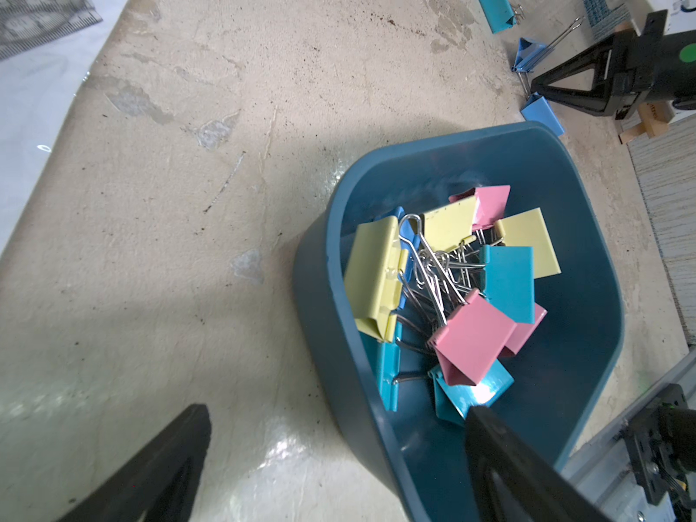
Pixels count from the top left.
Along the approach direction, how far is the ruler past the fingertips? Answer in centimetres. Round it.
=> 8
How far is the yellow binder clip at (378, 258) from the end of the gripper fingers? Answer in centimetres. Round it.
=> 7
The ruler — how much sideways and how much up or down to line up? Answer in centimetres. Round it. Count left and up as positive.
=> 13, 11
